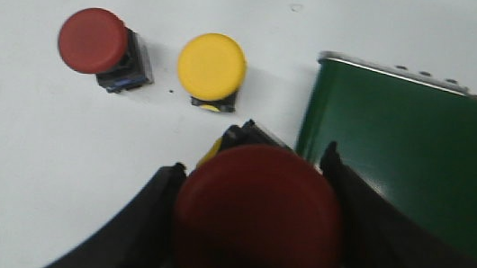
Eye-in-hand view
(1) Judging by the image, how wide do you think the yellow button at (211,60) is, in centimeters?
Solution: Just about 3.8 cm.
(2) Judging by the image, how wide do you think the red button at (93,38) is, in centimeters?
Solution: Just about 3.8 cm.
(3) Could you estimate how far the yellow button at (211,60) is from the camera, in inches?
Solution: Its depth is about 9.6 in.
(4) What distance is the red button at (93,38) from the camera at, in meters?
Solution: Close to 0.248 m.
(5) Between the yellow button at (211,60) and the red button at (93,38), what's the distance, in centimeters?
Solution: Somewhere around 6.8 cm.
